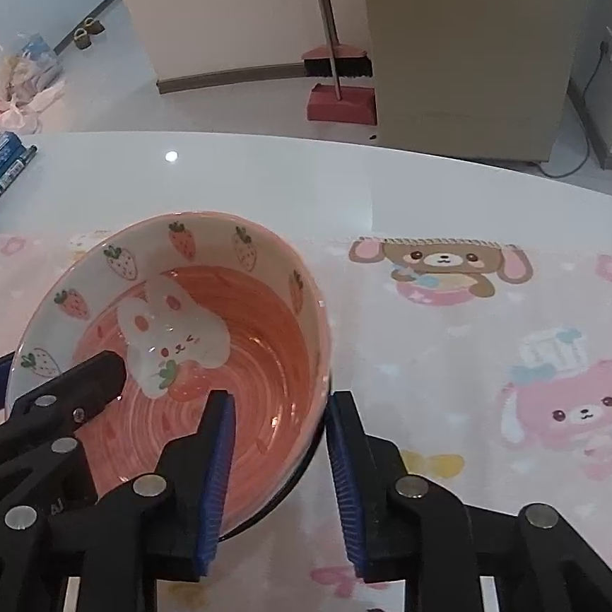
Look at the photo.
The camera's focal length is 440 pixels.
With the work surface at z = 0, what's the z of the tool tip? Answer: around 5.4 cm
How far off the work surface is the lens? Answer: around 18.0 cm
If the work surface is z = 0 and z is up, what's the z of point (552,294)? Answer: around 0.0 cm
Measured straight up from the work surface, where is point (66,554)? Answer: around 11.2 cm
